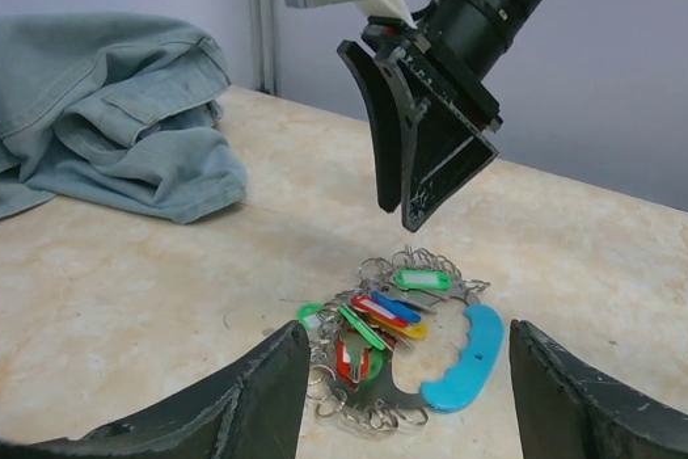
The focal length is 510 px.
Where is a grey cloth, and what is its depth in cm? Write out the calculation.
Pixel: (101, 110)
Edges: (113, 13), (113, 206)
Span in the image = 206 - 13 = 193 px
True span ≈ 19.6 cm
Depth = focal length × true span / span in the image = 510 × 19.6 / 193 = 51.8 cm
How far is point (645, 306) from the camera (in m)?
0.457
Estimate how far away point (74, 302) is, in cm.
38.8
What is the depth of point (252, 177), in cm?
57.1
